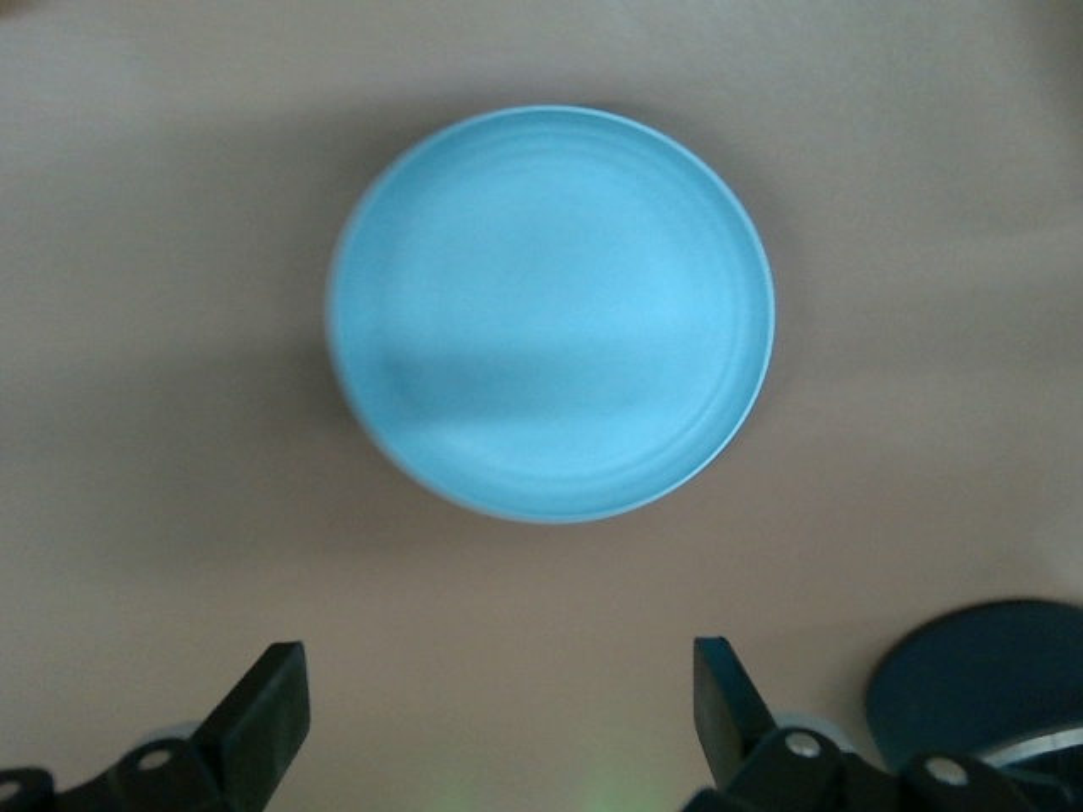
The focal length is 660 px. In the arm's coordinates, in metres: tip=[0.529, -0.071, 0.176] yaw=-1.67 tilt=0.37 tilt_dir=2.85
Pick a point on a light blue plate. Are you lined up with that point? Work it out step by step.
Light blue plate: at (552, 381)
Going straight down, the gripper lands at: (545, 360)
Error right in the picture ≈ 0.003 m
Error up in the picture ≈ -0.011 m
Picture right, in the arm's axes = (cos(yaw), sin(yaw)) = (cos(-1.67), sin(-1.67)) = (-0.099, -0.995)
Picture up, in the arm's axes = (-sin(yaw), cos(yaw)) = (0.995, -0.099)
Move = error right * picture right + error up * picture up = 0.003 * (-0.099, -0.995) + (-0.011) * (0.995, -0.099) = (-0.011, -0.002) m
Target = tip + move = (0.529, -0.071) + (-0.011, -0.002) = (0.518, -0.073) m
Length of the move = sqrt((-0.011)^2 + (-0.002)^2) = 0.011 m
Lined up (within 0.02 m)? 0.011 < 0.02, so yes
